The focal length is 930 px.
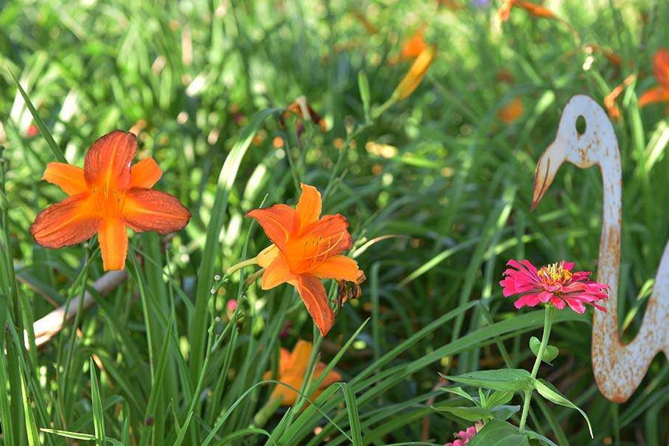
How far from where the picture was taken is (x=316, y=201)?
0.88 m

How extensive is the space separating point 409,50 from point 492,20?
0.23m

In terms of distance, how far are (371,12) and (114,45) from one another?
1.47 metres

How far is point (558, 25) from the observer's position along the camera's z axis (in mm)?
2458

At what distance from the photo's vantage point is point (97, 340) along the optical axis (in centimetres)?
137

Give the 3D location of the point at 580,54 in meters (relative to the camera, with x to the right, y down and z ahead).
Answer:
(0.44, -0.30, 1.63)

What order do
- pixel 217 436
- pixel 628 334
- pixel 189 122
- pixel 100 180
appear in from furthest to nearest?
pixel 189 122, pixel 628 334, pixel 217 436, pixel 100 180

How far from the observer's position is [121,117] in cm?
198

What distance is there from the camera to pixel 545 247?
5.30 ft

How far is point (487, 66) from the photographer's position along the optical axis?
7.81 ft

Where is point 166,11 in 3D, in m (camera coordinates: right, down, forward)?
(-0.49, -0.61, 2.69)

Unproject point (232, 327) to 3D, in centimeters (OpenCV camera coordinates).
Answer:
(-10, 10, 89)

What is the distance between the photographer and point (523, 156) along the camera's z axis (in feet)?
6.19

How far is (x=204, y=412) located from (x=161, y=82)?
1.15 meters

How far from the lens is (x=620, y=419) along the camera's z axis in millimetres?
1393

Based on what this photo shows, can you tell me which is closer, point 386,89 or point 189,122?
point 189,122

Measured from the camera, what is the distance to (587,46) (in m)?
1.37

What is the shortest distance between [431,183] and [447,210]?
0.24m

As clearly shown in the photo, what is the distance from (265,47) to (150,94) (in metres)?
0.33

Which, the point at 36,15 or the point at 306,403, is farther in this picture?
the point at 36,15

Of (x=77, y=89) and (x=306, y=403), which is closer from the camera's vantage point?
(x=306, y=403)

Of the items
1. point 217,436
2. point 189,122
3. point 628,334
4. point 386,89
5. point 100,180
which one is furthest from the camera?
point 386,89

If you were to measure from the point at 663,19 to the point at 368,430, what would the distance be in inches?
51.5
